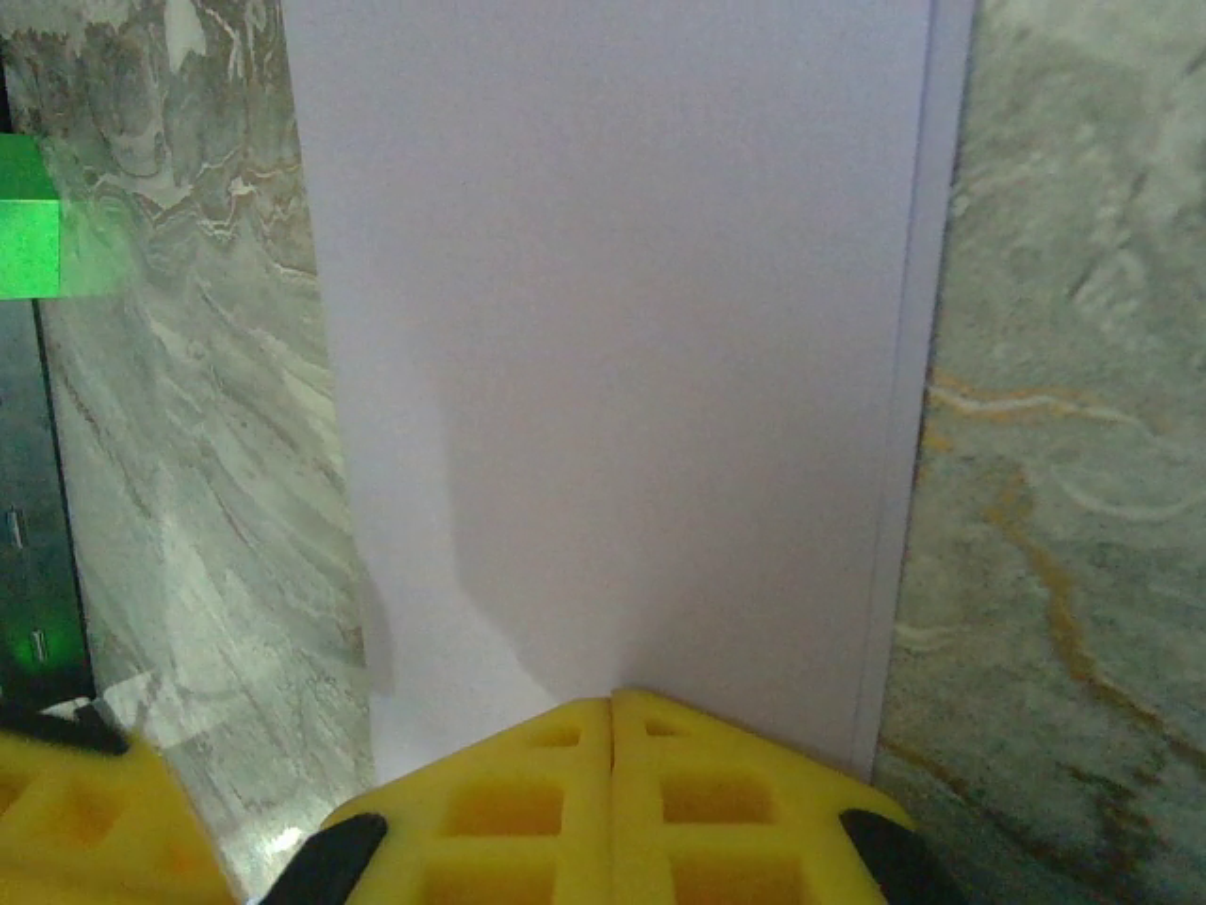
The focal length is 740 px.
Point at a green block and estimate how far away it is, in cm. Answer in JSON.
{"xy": [23, 246], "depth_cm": 25.3}
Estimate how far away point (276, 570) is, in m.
0.174
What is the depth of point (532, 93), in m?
0.083
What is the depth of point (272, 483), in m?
0.164
